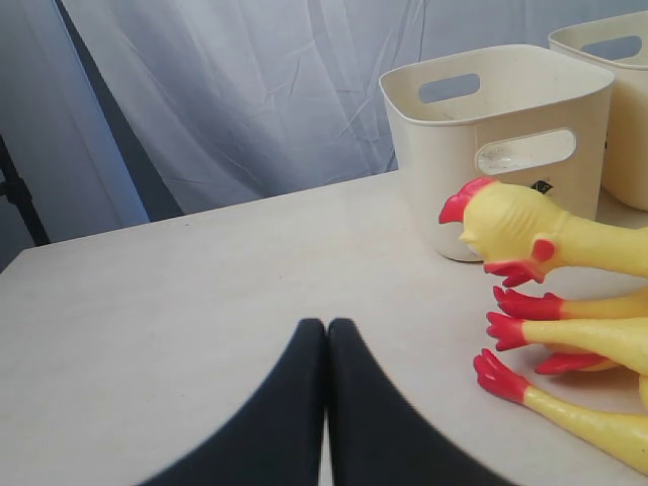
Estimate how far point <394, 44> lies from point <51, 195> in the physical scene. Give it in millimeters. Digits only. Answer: 778
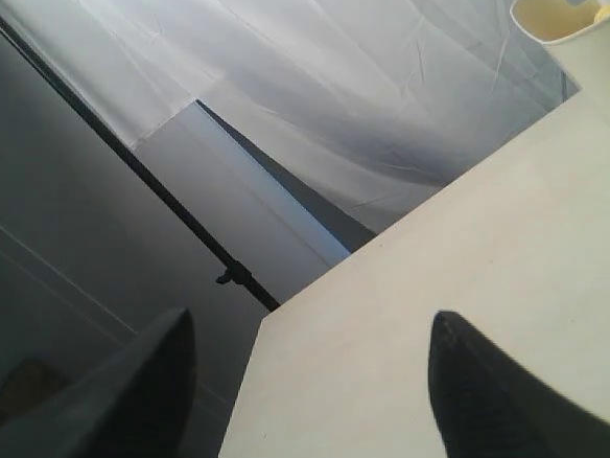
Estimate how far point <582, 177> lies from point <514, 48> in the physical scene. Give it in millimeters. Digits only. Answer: 322
